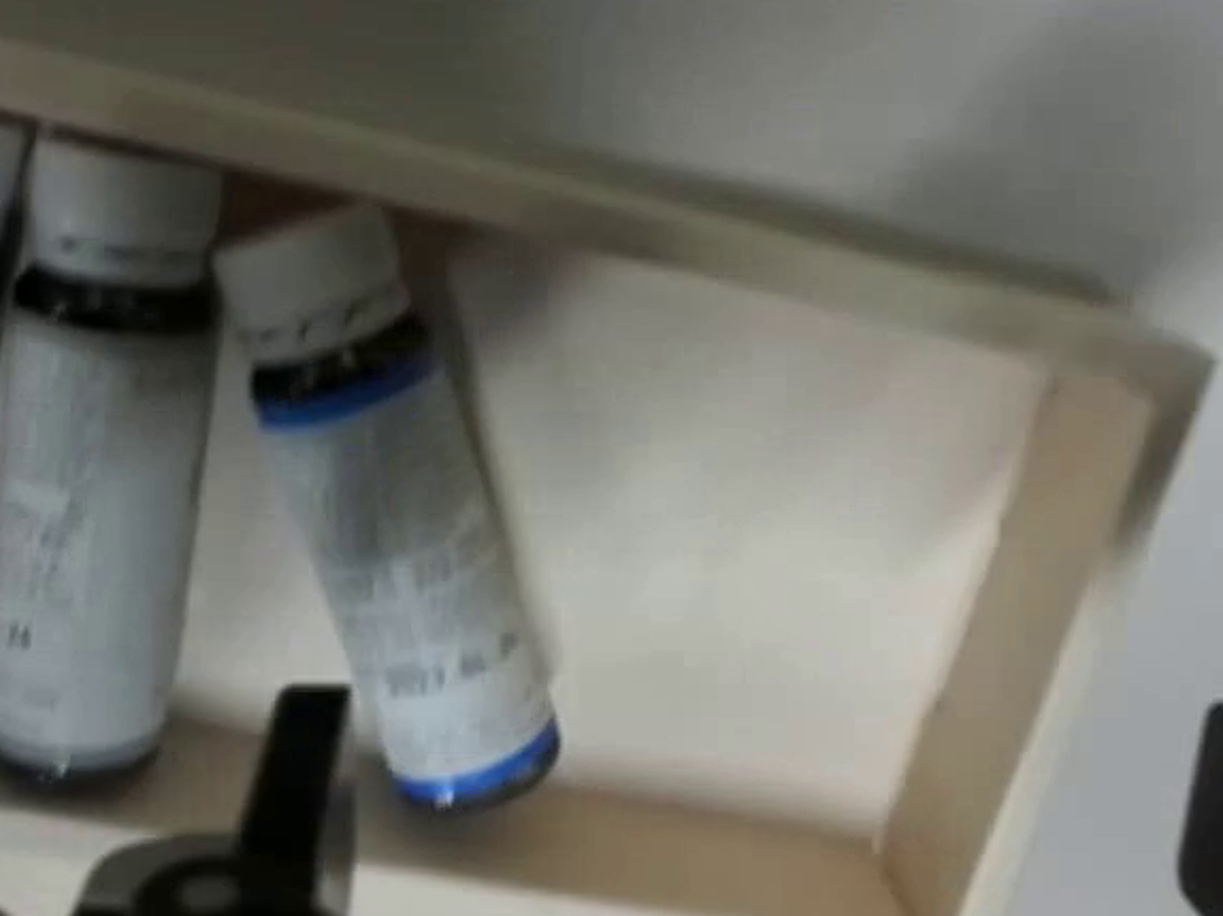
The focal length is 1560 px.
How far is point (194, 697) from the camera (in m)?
0.218
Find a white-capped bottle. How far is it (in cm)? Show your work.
Position in the image: (369, 444)
Edge pixels: (285, 228), (506, 798)
Span in the image = sqrt((506 - 285)^2 + (798 - 228)^2) = 611 px
True span ≈ 7.9 cm
Distance from the camera = focal length * true span / span in the image = 1560 * 7.9 / 611 = 20.2 cm
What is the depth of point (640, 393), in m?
0.208
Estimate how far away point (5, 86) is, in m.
0.171
